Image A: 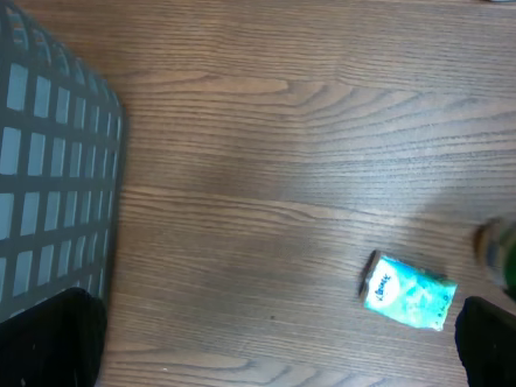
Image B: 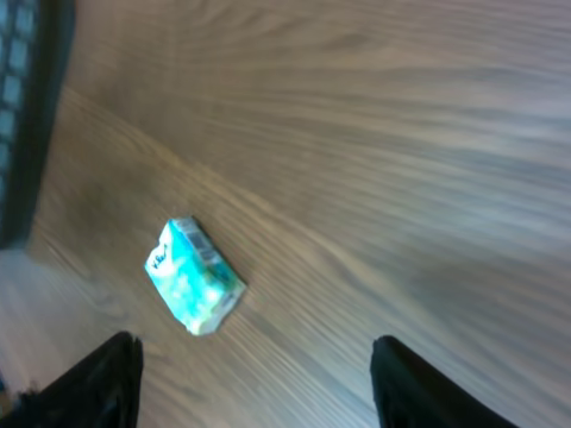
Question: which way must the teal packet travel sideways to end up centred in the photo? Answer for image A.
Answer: Left.

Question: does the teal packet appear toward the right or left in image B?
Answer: Left.

